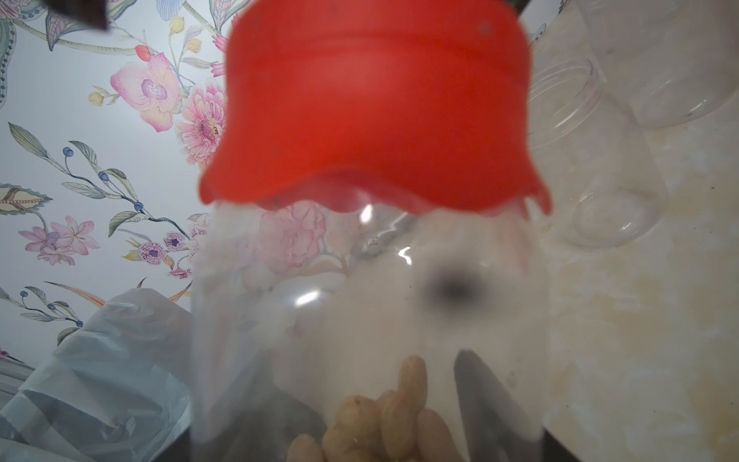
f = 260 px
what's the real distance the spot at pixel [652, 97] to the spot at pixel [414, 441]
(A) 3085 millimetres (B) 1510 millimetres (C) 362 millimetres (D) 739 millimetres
C
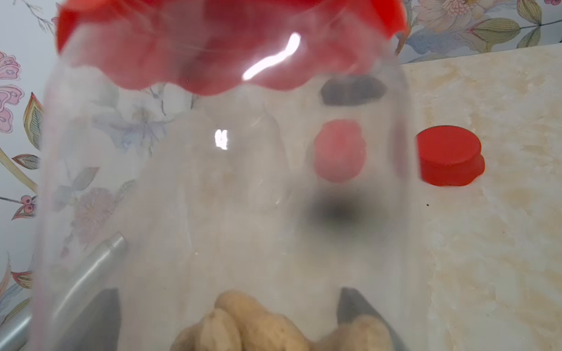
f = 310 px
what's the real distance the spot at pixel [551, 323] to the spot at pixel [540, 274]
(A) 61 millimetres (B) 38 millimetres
B
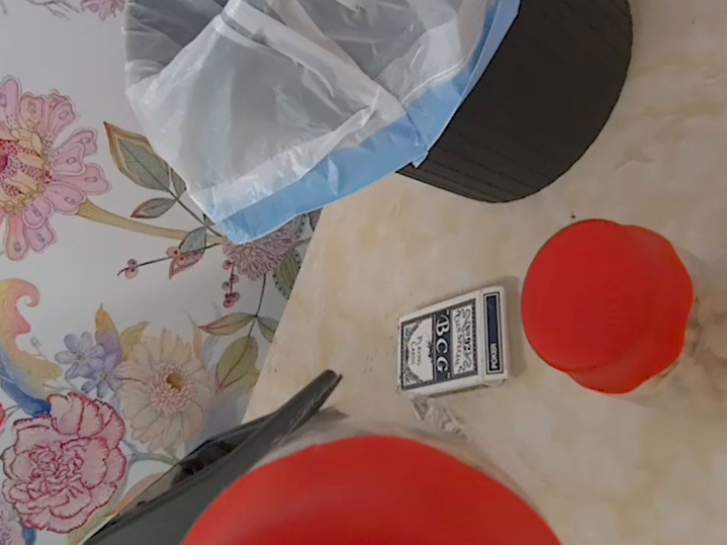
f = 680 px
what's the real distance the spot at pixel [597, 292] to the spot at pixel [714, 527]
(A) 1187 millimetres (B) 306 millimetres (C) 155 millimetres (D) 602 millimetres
C
